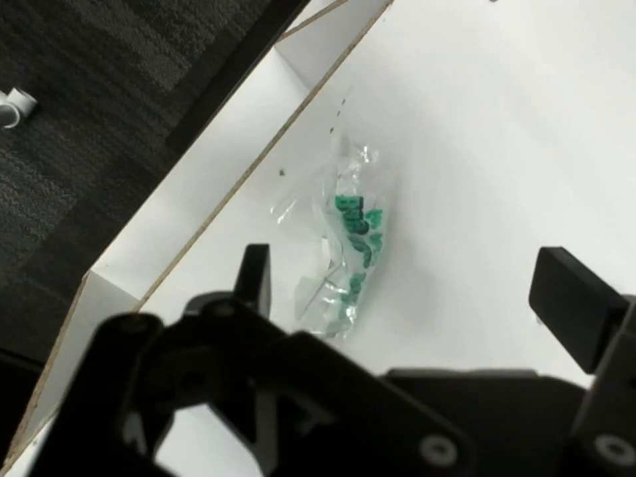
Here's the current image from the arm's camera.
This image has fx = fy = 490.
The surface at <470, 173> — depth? Approx. 23.9 centimeters.
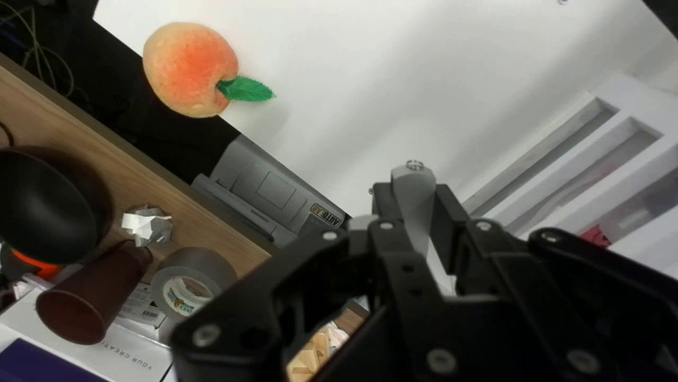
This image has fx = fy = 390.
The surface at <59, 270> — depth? Approx. 57.1 centimeters.
